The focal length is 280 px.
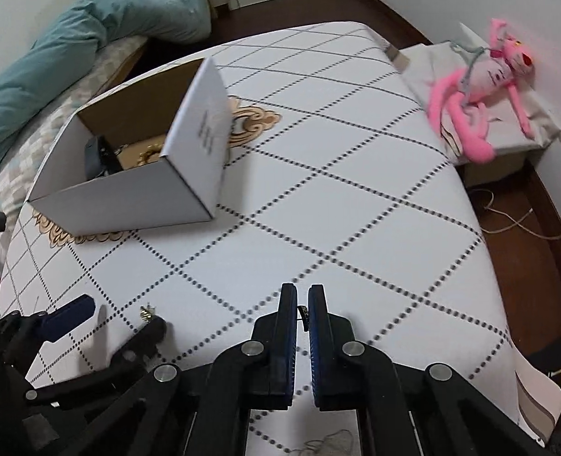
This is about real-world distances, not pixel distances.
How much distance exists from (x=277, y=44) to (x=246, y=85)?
10.5 centimetres

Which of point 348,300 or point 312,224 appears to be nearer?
point 348,300

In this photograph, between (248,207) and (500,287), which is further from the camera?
(500,287)

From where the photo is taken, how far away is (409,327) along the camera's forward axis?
0.14 metres

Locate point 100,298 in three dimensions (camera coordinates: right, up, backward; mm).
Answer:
(-154, -60, -199)

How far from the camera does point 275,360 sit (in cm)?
7.8

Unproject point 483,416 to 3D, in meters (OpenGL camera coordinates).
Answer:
(0.048, -0.047, -0.044)

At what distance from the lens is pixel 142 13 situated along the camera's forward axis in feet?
2.06

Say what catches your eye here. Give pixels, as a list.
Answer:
- teal duvet (75, 43)

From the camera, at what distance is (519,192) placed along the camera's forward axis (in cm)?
57.5

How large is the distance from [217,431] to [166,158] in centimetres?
13.7

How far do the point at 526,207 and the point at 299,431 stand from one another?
2.631ft

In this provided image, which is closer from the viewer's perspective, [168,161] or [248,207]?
[168,161]

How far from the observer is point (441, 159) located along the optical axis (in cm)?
18.5

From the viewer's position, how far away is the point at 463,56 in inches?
22.03

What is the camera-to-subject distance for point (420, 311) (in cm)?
14.4

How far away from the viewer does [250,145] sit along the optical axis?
0.775ft

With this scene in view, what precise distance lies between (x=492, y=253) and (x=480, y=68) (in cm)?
45.6
